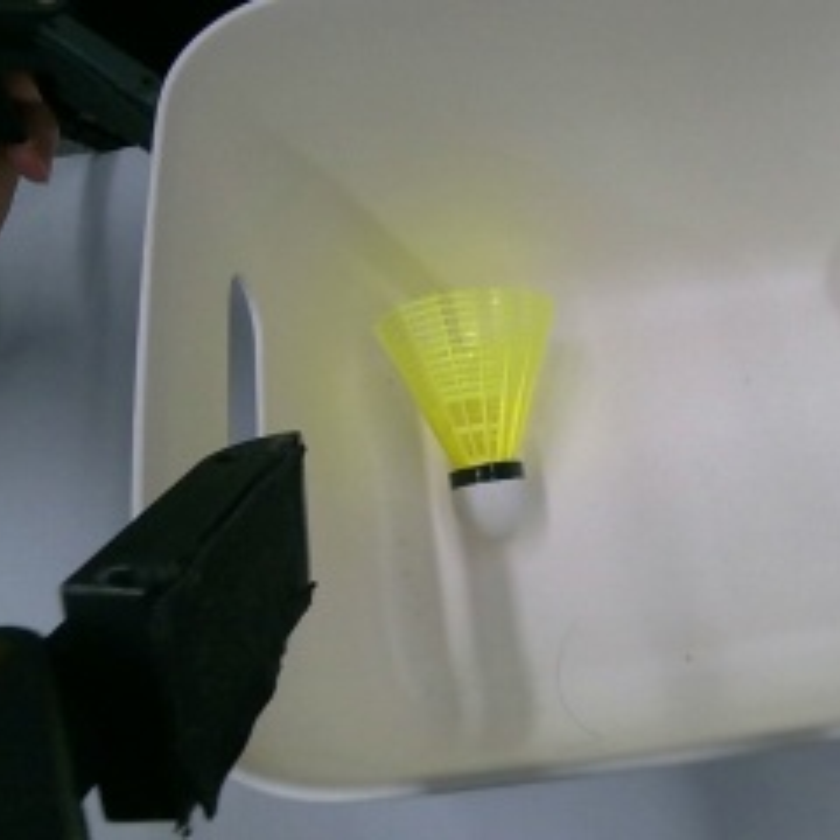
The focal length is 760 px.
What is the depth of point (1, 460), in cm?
29.5
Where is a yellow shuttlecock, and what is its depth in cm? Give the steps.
Position in the image: (470, 393)
Opposite edges: (465, 288), (465, 477)
Apparent size = 477 − 288 = 189 px
Real size ≈ 6.3 cm
Distance from the camera = focal length × real size ÷ apparent size = 760 × 6.3 ÷ 189 = 25.3 cm
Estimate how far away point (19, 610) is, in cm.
27.2
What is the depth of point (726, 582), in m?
0.268
